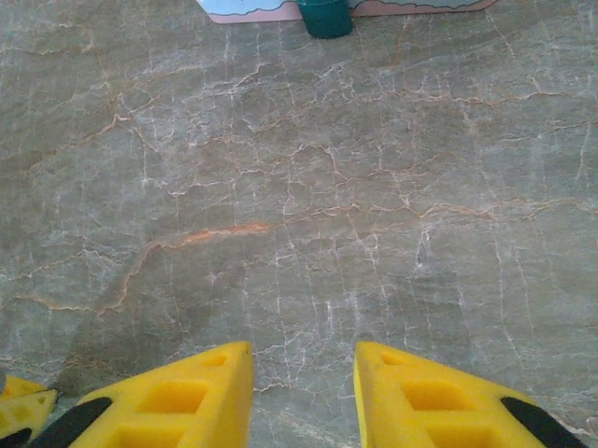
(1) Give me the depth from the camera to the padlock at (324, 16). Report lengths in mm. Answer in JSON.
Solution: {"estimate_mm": 187}
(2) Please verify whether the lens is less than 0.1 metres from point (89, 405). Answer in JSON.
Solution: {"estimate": true}
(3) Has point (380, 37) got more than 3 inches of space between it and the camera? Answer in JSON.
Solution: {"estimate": true}
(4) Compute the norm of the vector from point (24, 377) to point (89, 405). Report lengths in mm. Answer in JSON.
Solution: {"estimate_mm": 236}
